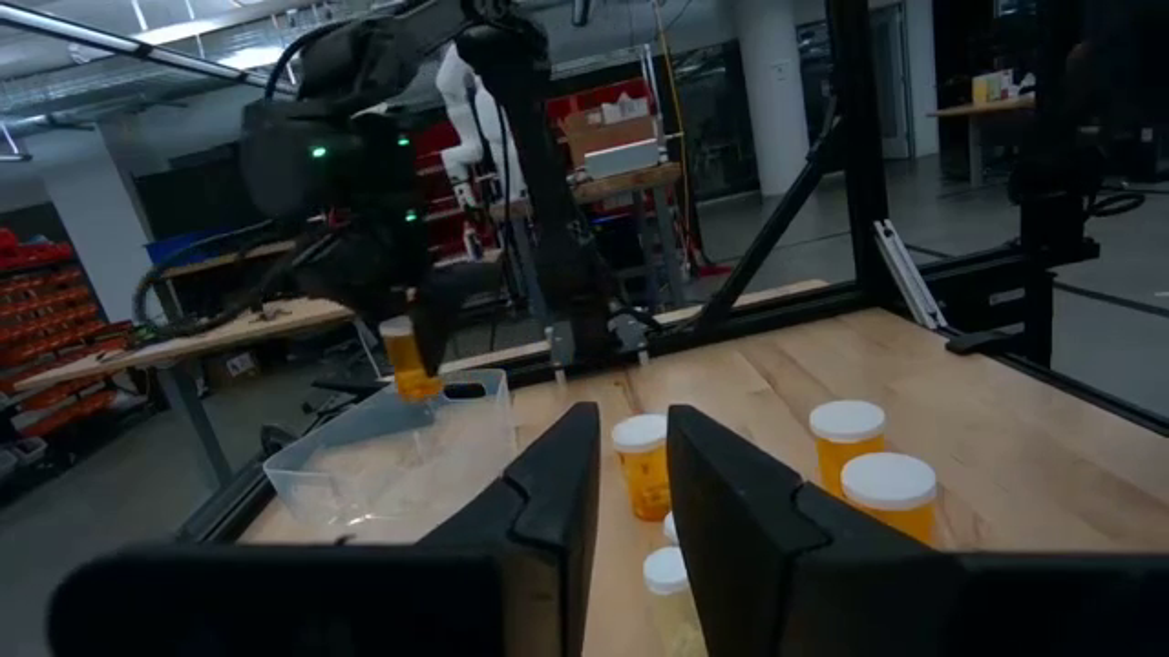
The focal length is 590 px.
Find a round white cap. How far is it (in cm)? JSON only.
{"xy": [663, 568], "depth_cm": 28.6}
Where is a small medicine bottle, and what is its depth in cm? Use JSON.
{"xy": [846, 422], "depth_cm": 37.1}
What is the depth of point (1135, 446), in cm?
38.5
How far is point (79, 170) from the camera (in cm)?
455.9
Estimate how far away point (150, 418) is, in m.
4.241
